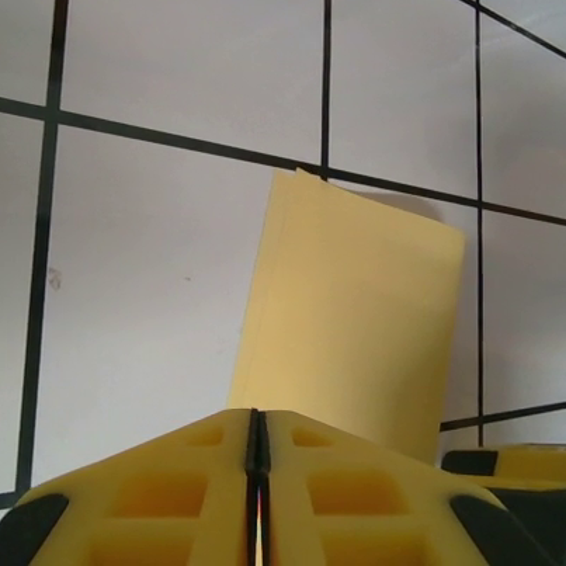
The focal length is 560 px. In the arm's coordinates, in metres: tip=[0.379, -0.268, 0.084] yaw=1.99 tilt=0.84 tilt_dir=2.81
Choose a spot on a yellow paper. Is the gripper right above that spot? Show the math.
Yellow paper: pixel (356, 285)
Spot straight below the gripper: (96, 380)
Gap right in the picture ≈ 0.101 m
Gap up in the picture ≈ 0.027 m
Picture right, in the arm's axes = (cos(yaw), sin(yaw)) = (cos(1.99), sin(1.99)) = (-0.407, 0.913)
Picture up, in the arm's axes = (-sin(yaw), cos(yaw)) = (-0.913, -0.407)
Move = gap right × picture right + gap up × picture up = 0.101 × (-0.407, 0.913) + 0.027 × (-0.913, -0.407) = (-0.066, 0.081) m
New position = tip + move = (0.379, -0.268) + (-0.066, 0.081) = (0.313, -0.187) m
Length of the move = √((-0.066)² + 0.081²) = 0.104 m
Lined up (within 0.02 m)? 0.104 ≥ 0.02, so no
